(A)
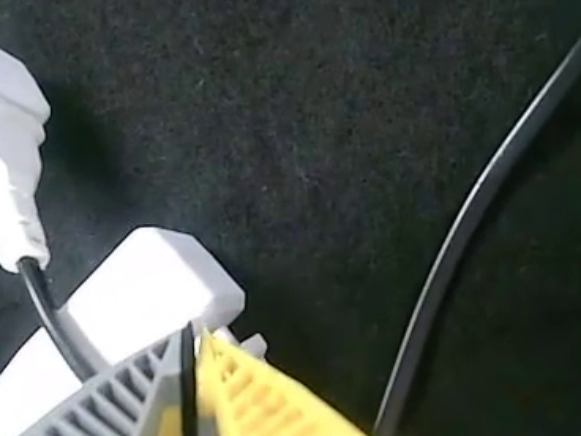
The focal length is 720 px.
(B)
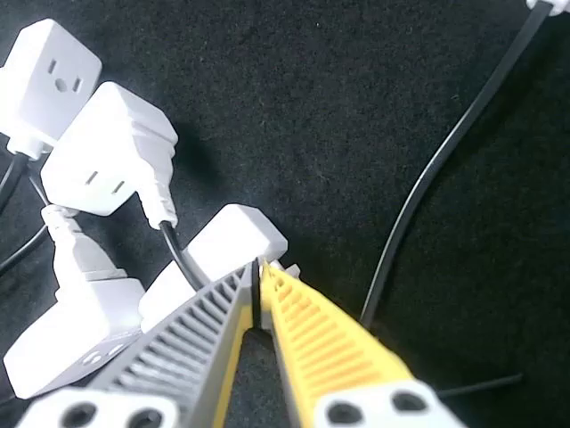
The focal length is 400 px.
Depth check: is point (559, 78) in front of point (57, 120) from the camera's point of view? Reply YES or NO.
YES
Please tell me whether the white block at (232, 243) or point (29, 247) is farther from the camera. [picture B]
point (29, 247)
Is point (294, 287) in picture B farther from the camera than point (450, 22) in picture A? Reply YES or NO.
NO
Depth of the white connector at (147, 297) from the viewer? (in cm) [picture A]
12.9 cm
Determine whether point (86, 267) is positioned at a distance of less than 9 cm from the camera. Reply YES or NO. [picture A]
NO
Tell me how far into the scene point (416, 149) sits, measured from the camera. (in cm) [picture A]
15.0 cm
